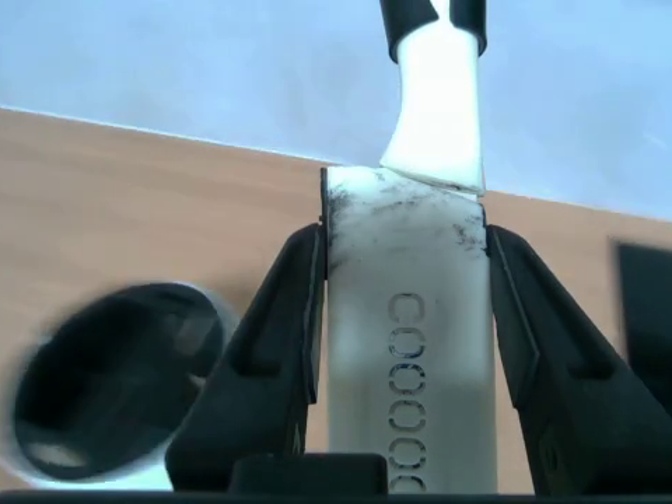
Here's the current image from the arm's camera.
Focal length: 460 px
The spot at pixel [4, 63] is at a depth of 0.912 m.
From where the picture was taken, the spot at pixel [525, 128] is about 0.607 m away.
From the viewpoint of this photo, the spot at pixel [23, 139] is 0.944 m away.
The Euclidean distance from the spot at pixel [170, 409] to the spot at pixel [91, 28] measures 0.716 m.
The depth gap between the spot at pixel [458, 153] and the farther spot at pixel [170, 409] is 0.171 m.
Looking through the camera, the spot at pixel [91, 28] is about 0.770 m away.
